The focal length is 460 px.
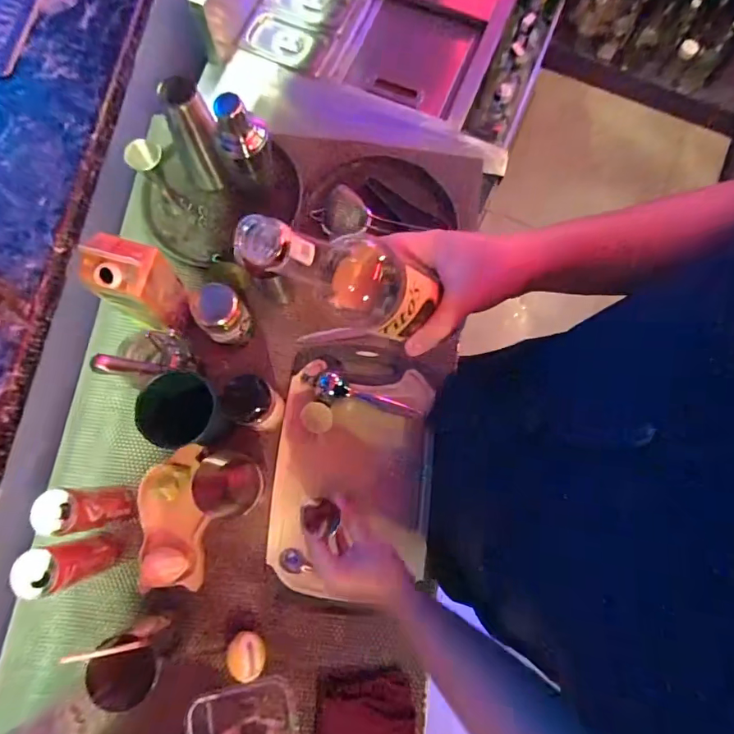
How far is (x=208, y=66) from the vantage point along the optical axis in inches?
36.61

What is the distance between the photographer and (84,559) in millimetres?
605

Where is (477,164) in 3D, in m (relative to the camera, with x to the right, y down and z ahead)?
(0.209, -0.383, 0.866)

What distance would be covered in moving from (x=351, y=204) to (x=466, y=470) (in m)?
0.48

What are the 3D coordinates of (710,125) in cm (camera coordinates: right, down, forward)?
(140.3, -98.7, 186.6)

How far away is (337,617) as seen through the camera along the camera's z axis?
2.276 feet

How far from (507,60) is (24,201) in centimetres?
89.6

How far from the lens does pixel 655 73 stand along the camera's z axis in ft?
5.87

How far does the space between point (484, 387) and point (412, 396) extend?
11.2cm

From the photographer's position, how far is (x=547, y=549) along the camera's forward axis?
0.59 meters

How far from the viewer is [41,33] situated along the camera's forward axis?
1.793 feet

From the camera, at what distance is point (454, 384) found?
0.72 meters

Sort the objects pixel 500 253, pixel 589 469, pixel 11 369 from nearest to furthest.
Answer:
pixel 500 253 < pixel 11 369 < pixel 589 469

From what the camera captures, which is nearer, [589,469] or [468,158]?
[589,469]

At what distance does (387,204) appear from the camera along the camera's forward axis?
31.55 inches

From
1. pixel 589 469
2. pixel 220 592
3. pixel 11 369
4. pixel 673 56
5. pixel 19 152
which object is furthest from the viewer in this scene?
pixel 673 56

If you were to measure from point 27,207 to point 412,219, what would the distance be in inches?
21.62

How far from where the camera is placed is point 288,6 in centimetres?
94.6

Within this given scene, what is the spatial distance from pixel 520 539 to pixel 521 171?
1751 mm

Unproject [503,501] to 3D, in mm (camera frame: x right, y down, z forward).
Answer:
(190, 187, 635)

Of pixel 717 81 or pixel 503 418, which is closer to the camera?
pixel 503 418

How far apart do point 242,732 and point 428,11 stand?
4.378 ft

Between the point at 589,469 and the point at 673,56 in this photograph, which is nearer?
the point at 589,469
